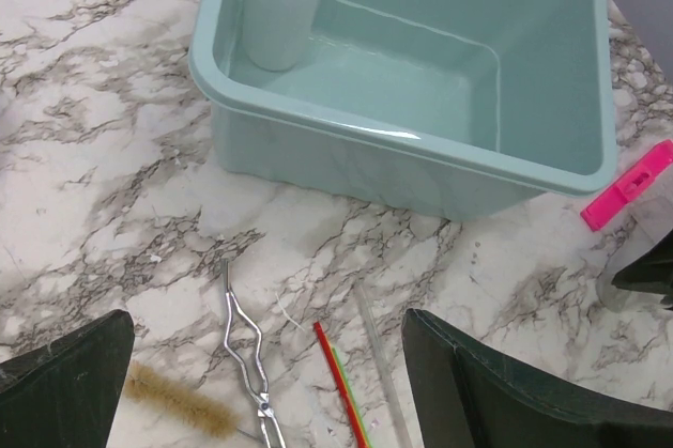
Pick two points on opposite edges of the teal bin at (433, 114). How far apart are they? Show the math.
True span ≈ 27.9 cm
Opposite edges: (213, 110), (612, 110)
Span in pixels = 612 - 213 = 399 px
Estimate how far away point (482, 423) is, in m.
0.091
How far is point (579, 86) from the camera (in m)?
0.346
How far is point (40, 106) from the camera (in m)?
0.378
